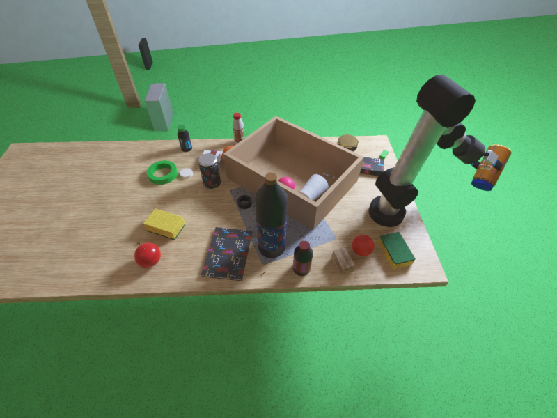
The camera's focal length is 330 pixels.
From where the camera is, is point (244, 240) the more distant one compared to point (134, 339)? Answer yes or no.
No

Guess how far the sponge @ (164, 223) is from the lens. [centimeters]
Looks like 106 cm.

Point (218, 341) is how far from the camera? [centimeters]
Maybe 157 cm.

